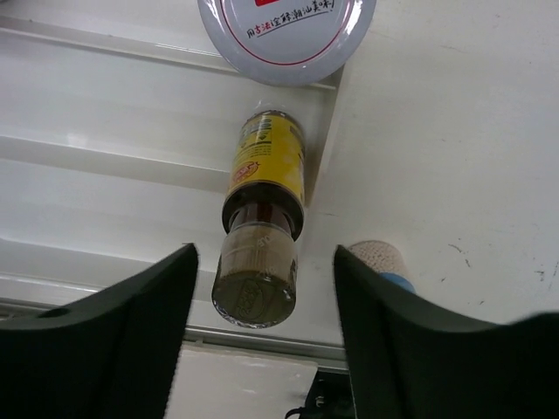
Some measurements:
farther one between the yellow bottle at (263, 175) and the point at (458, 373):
the yellow bottle at (263, 175)
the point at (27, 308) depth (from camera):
355 millimeters
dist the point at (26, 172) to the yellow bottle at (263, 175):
218 millimeters
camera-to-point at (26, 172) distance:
261 millimeters
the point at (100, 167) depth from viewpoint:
256 millimeters
